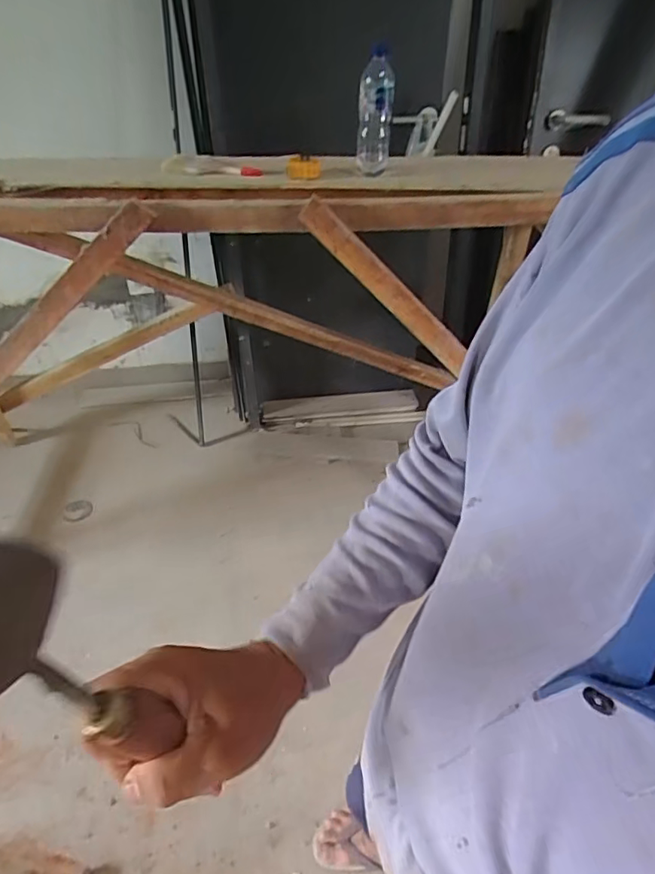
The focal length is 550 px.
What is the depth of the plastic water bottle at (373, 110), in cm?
116.9
